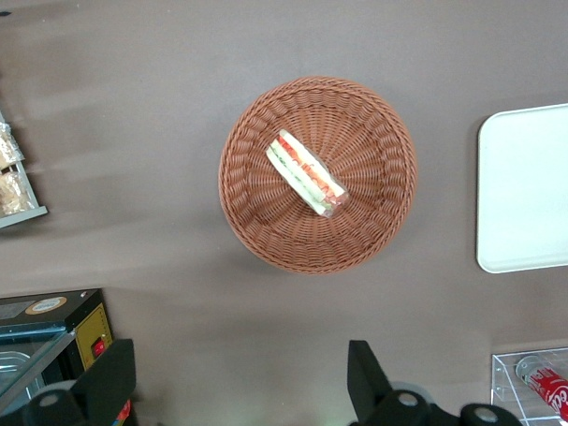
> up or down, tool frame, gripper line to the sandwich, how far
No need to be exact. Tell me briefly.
Just 73 millimetres up.
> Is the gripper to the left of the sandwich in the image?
Yes.
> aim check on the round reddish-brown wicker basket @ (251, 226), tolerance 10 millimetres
No.
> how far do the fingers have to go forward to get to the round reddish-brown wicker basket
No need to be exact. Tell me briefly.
About 421 millimetres, forward only.
